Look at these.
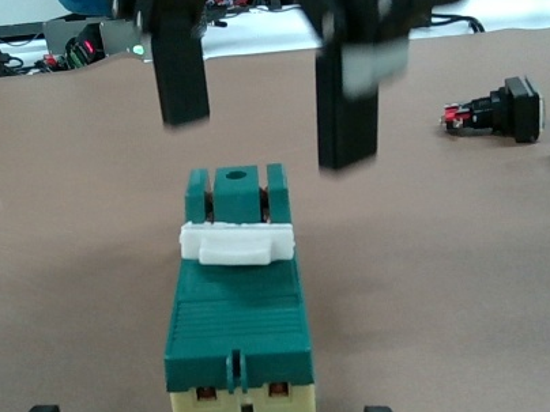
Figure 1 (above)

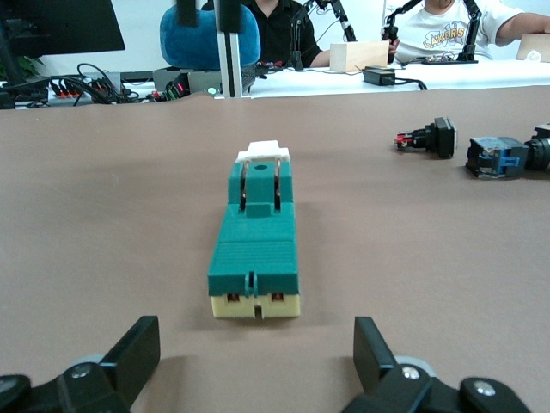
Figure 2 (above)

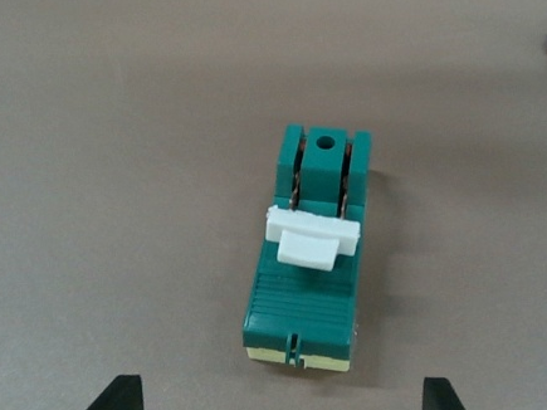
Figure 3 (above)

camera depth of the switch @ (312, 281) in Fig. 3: 199 mm.
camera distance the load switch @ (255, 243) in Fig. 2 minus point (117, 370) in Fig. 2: 59 mm.
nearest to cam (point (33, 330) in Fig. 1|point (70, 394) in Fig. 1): Point (70, 394) in Fig. 1.
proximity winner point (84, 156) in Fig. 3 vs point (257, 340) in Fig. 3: Point (257, 340) in Fig. 3.
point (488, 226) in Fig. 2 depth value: 236 mm.
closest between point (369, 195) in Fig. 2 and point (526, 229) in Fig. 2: Point (526, 229) in Fig. 2.
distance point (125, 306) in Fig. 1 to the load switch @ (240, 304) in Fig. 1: 75 mm.
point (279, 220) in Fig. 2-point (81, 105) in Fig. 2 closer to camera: Point (279, 220) in Fig. 2.
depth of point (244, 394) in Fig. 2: 133 mm.
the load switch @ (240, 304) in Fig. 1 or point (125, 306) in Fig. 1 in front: The load switch @ (240, 304) in Fig. 1.
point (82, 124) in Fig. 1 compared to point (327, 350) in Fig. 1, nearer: Point (327, 350) in Fig. 1.
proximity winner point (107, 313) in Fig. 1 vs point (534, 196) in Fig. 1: Point (107, 313) in Fig. 1.
